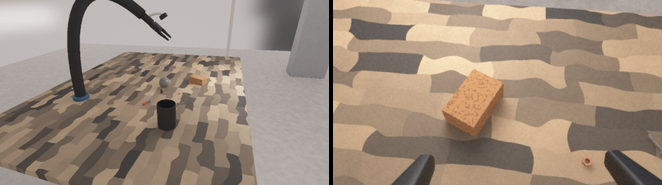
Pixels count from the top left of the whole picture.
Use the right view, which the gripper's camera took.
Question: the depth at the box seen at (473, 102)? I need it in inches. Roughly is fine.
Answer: 16 inches

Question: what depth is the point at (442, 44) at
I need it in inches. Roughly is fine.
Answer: 21 inches

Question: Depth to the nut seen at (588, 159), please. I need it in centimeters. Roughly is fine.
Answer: 39 centimeters

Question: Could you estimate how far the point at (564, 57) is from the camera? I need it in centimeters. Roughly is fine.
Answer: 50 centimeters

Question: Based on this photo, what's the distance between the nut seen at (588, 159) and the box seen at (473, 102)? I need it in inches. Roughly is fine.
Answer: 8 inches

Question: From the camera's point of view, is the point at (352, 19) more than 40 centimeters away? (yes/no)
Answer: Yes

